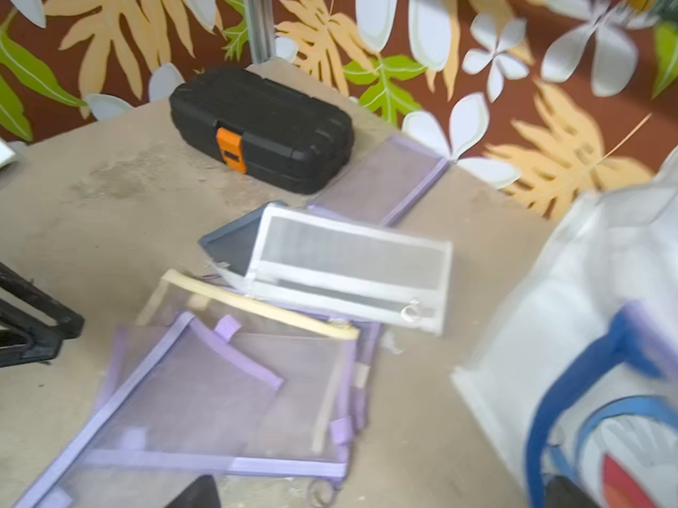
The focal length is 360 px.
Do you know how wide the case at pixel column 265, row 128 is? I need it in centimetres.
Maybe 13.1 cm.
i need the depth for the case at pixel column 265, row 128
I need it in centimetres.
Its depth is about 46.1 cm.
